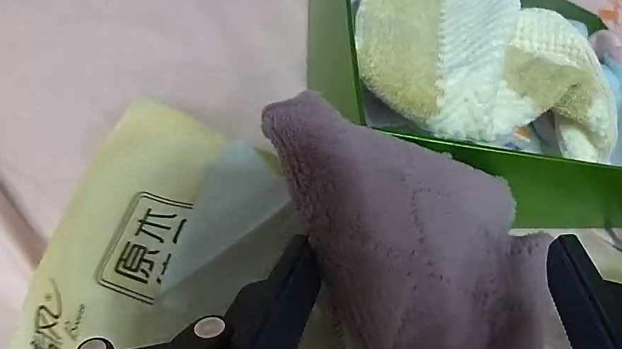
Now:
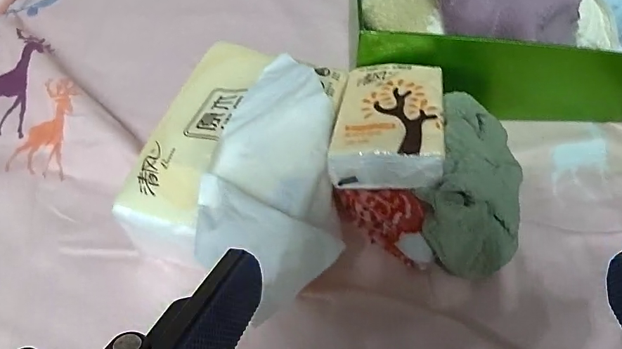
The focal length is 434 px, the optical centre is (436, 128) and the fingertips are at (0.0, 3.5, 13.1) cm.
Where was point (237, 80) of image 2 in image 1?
[173, 181]
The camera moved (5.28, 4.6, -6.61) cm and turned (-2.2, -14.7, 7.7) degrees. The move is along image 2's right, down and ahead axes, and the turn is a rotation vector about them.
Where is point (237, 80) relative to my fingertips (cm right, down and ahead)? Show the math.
Same point in image 1: (173, 181)
Lens distortion: too large to triangulate
Depth by eye ≈ 20.7 cm
Right of the camera ≈ -10.3 cm
Down from the camera ≈ -2.5 cm
From the fingertips = (right, down, depth) - fingertips = (-10.3, -2.5, 20.7) - (0.0, 3.5, 13.1) = (-10.3, -6.0, 7.6) cm
Would the fingertips close on that exact spot? no
